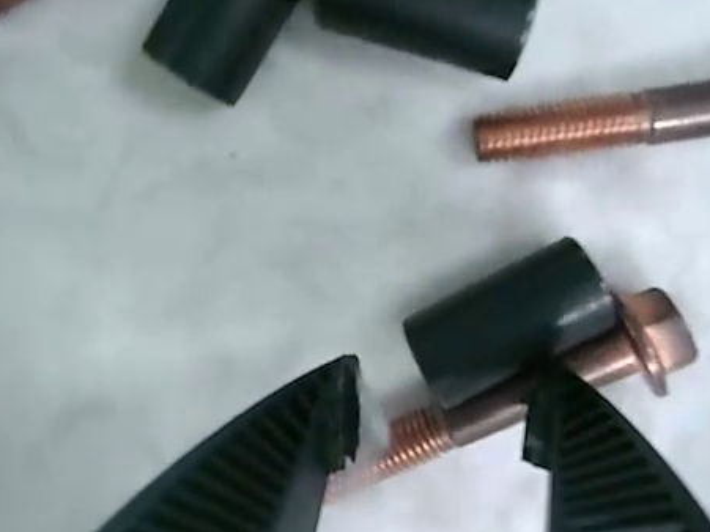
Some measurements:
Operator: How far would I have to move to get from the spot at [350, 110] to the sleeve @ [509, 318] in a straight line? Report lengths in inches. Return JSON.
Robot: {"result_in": 1.7}
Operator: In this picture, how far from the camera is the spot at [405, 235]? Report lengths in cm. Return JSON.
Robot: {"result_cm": 12.5}
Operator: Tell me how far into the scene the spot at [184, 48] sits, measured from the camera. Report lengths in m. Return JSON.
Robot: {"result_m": 0.108}
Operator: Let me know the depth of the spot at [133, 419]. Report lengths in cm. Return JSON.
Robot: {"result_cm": 13.8}
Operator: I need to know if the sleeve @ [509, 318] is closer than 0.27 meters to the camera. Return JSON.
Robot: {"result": true}
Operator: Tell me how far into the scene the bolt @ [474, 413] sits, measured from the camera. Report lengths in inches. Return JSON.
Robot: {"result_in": 4.9}
